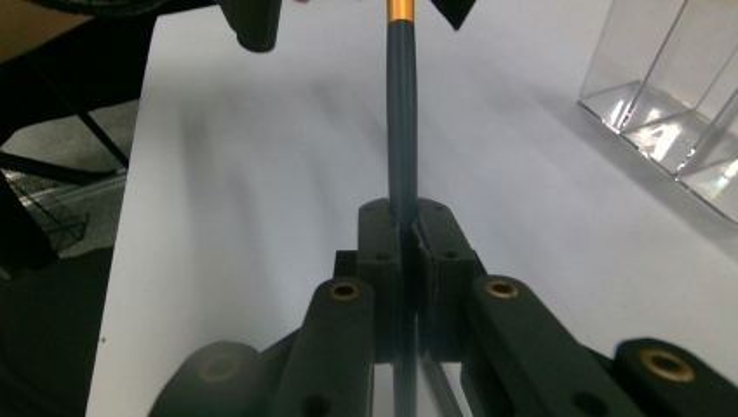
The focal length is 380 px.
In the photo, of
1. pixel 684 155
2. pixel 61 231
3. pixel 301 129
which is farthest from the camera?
pixel 61 231

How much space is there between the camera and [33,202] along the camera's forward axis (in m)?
1.296

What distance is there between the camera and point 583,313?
165 mm

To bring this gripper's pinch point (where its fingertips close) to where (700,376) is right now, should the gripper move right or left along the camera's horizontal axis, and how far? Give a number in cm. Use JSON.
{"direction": "right", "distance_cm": 3.5}

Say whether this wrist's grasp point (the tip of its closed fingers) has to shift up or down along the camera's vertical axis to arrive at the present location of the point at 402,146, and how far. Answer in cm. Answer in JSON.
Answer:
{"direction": "up", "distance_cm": 2.0}

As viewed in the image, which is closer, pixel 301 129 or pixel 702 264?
pixel 702 264

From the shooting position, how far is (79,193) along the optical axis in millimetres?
1307

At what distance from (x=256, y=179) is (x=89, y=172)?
1421 mm

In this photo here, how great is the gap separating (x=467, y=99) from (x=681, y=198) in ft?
0.464

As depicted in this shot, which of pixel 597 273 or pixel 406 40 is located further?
pixel 597 273

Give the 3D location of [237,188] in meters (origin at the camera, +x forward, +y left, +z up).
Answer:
(0.241, 0.083, 0.012)

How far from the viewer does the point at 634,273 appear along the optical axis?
17.4 cm

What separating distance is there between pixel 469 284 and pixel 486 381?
0.056 feet

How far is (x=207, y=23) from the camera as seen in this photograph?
1.345 feet

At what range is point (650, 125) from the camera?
0.211m

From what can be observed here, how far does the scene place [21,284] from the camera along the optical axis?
320 millimetres

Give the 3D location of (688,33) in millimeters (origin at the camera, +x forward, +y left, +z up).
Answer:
(176, -150, 82)

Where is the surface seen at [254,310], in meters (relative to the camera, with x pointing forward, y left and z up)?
(0.184, 0.055, -0.050)

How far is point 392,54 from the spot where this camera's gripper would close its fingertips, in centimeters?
4.9

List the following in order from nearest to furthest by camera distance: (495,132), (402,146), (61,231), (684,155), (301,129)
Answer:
(402,146), (684,155), (495,132), (301,129), (61,231)

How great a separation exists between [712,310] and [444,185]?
0.133 meters

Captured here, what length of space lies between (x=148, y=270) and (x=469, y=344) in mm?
194

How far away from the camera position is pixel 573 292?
172 mm

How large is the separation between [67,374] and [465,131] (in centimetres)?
33.1

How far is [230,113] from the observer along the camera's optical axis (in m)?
0.296

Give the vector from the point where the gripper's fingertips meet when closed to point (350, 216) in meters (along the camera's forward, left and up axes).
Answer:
(0.104, 0.019, 0.002)

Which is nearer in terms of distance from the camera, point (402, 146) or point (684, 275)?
point (402, 146)
